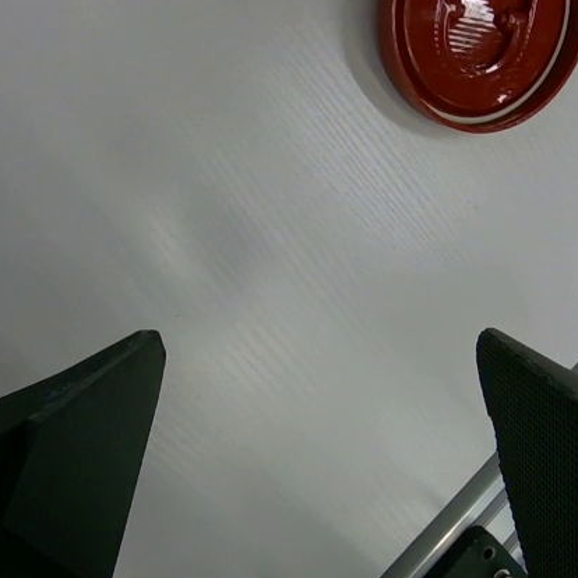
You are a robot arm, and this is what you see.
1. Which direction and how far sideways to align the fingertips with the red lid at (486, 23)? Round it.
Around 9 cm to the right.
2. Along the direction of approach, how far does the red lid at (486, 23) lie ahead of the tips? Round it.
20 cm along the approach axis.
